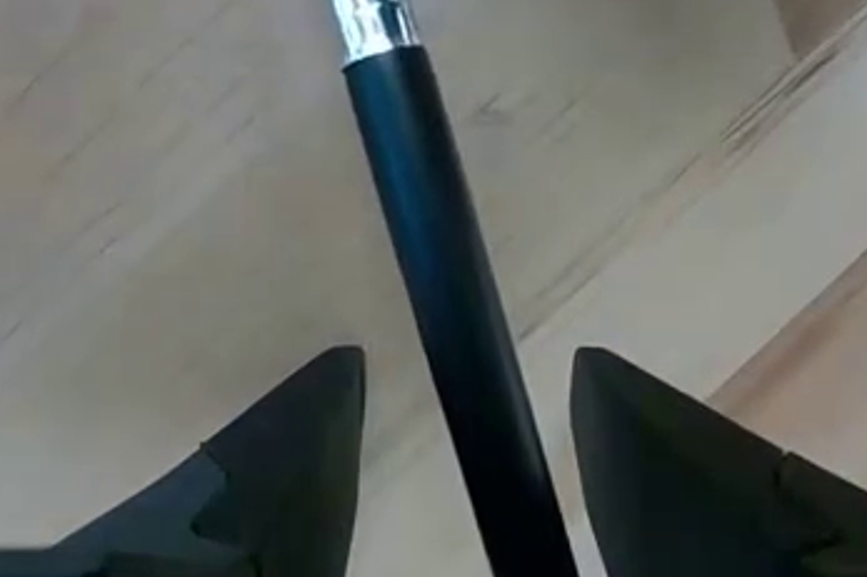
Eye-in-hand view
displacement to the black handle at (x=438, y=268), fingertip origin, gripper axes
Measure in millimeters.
7 to the left, 24 up and 17 back
